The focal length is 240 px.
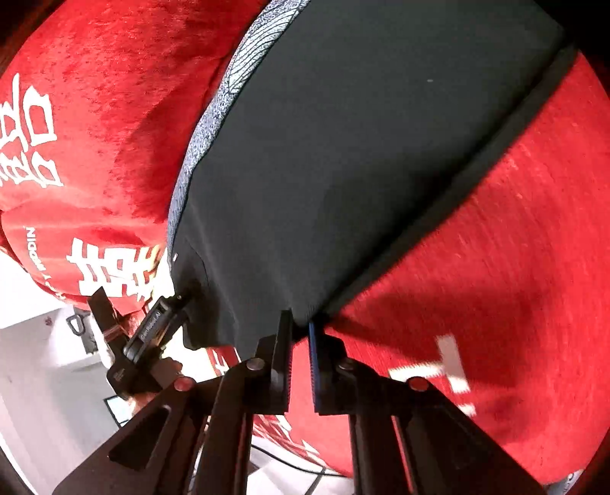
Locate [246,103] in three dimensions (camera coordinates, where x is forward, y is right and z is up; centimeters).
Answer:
(13.6, -3.7, 10.9)

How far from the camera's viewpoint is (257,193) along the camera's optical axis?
143 mm

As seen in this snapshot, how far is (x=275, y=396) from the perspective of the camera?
0.068m

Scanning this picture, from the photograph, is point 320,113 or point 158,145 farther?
point 158,145

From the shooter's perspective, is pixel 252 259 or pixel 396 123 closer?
pixel 396 123

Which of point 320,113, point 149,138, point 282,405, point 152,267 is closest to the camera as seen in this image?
point 282,405

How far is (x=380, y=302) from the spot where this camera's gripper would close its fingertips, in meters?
0.048

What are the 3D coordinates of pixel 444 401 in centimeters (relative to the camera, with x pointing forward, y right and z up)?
(5.4, 4.6, -4.5)

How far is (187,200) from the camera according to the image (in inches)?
8.86

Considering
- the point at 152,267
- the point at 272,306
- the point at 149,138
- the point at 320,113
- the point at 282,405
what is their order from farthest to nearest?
the point at 152,267 → the point at 149,138 → the point at 272,306 → the point at 320,113 → the point at 282,405

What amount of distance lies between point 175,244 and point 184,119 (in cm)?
16.0

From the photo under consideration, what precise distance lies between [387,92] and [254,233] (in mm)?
114

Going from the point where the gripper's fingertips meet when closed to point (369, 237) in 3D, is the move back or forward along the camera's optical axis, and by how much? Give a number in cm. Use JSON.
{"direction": "back", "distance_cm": 2.9}

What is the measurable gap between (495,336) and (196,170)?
24.8 centimetres

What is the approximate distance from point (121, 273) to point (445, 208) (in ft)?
2.300

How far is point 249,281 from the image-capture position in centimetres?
16.1

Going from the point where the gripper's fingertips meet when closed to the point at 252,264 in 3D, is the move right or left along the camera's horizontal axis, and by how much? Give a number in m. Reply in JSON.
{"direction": "left", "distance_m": 0.033}

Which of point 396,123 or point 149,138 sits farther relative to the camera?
point 149,138

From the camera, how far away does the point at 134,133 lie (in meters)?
0.195

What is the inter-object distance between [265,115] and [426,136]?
9.6 cm

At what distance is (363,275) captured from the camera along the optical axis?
0.347 feet

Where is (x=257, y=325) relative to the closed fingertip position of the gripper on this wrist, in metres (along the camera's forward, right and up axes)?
(0.034, -0.031, -0.012)

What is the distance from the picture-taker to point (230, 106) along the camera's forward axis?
0.480 feet

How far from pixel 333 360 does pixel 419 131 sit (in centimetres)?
9.7

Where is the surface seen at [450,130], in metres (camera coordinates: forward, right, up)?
(0.065, 0.057, 0.048)

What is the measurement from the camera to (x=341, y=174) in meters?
0.101

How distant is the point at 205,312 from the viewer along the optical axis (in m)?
0.238
